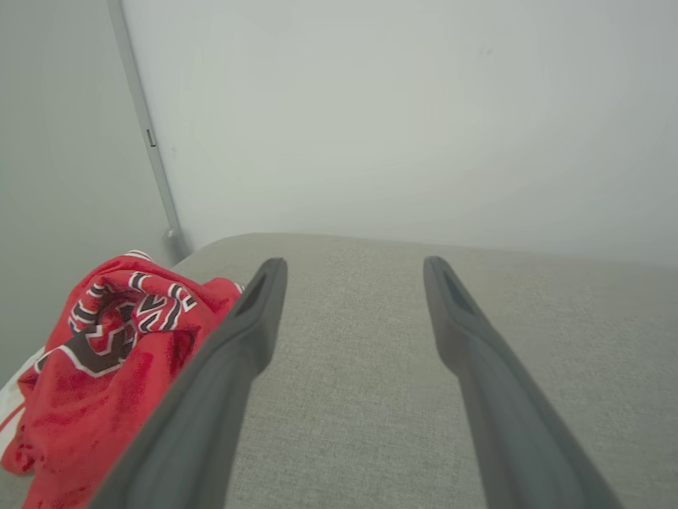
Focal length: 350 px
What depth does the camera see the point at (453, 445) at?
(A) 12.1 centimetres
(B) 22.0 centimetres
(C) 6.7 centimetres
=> (B)
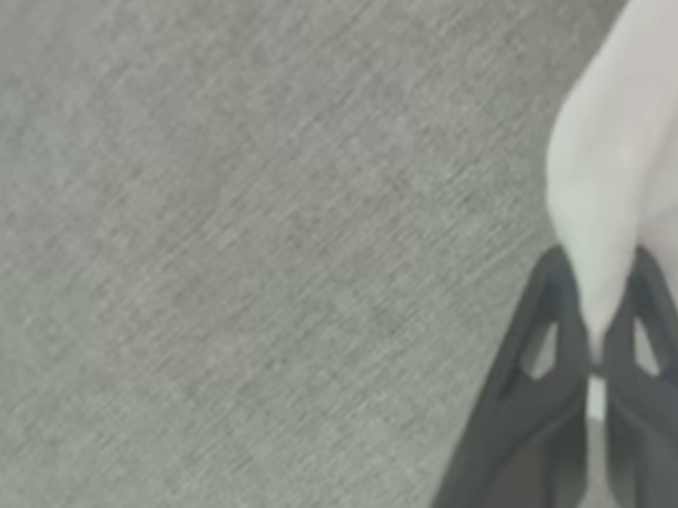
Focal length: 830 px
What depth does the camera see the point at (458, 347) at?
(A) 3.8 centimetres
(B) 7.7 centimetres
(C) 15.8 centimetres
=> (C)
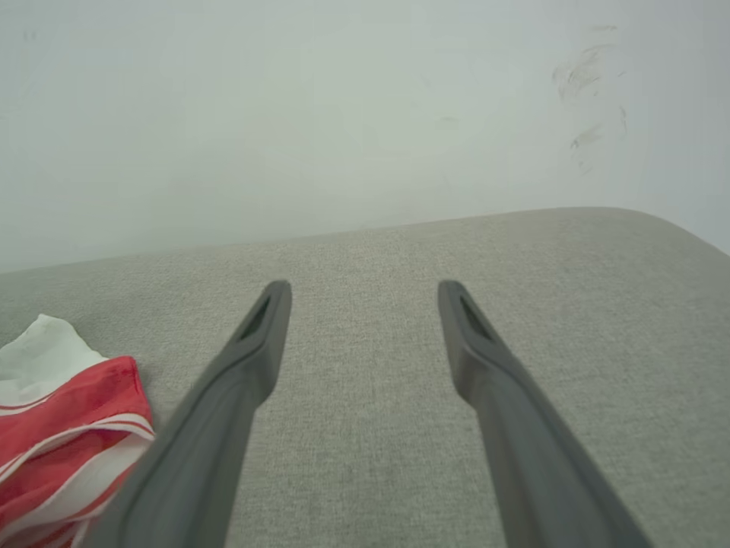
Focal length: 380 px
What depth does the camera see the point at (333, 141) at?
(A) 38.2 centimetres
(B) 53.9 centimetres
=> (B)
